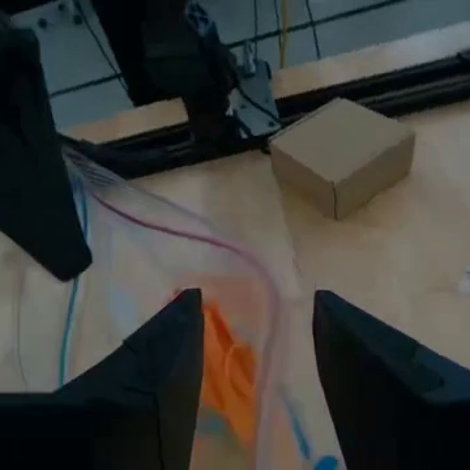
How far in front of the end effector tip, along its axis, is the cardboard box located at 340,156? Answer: Roughly 322 mm
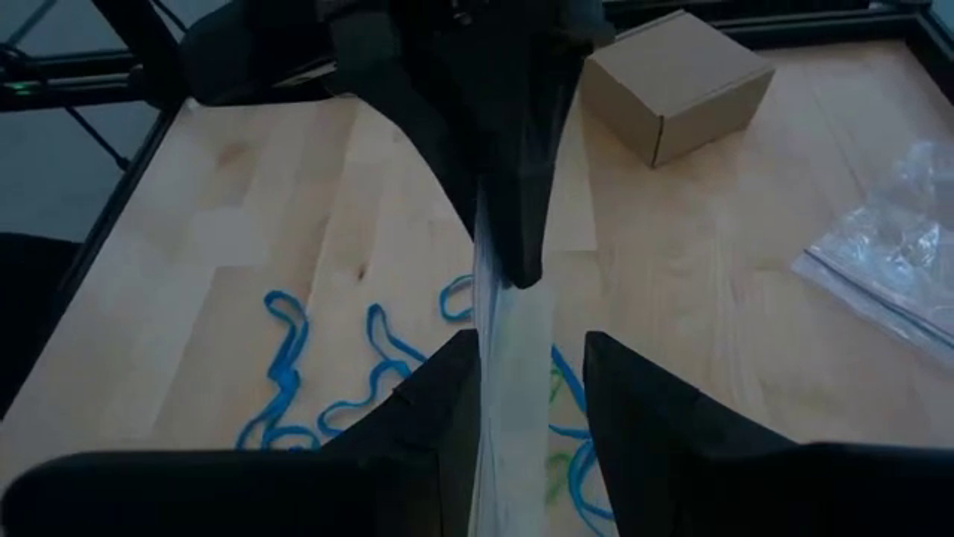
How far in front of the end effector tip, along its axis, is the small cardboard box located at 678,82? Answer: Roughly 301 mm
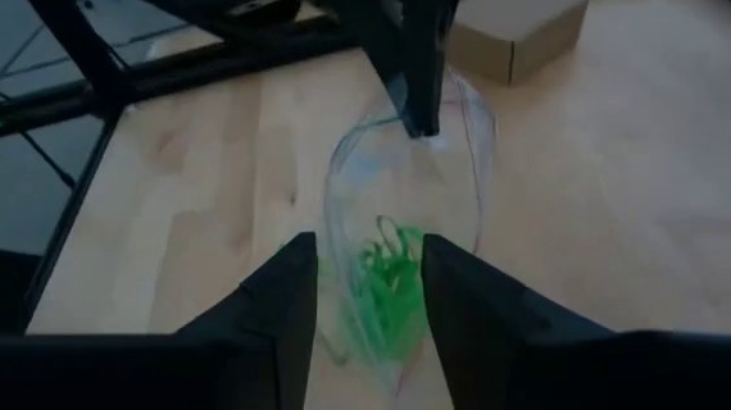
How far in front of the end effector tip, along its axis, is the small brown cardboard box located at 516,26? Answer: Roughly 334 mm
